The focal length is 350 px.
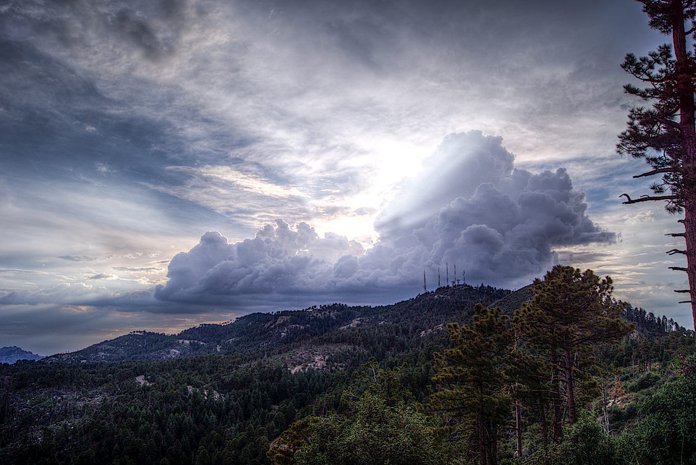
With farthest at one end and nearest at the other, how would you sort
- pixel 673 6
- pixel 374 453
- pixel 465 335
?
pixel 465 335 → pixel 374 453 → pixel 673 6

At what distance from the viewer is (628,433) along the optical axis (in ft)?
54.7

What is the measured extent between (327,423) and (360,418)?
3204mm

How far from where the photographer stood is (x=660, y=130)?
1477cm

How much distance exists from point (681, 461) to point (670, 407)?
1.92 meters

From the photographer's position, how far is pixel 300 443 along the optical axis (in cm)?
3631

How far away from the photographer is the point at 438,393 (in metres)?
29.2

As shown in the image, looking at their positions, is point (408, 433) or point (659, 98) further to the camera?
point (408, 433)

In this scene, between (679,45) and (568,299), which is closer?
(679,45)

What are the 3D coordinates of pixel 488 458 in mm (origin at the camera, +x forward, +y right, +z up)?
(30031, 12060, -19475)

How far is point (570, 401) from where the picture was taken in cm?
2323

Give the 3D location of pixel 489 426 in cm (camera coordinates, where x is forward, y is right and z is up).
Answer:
(2844, 1151, -1579)

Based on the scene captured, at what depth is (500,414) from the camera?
2741 cm

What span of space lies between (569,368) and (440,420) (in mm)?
16309

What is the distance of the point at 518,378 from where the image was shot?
28344 millimetres

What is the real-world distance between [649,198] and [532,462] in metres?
15.8

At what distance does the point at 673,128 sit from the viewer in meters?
14.4

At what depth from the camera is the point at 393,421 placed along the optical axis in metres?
22.9

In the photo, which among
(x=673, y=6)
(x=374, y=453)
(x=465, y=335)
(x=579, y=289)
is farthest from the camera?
(x=465, y=335)

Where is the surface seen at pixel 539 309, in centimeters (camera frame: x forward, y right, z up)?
(2558, 1401, -566)

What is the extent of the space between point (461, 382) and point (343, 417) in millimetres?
10321

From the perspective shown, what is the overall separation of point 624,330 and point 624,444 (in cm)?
873

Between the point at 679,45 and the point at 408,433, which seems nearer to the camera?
the point at 679,45
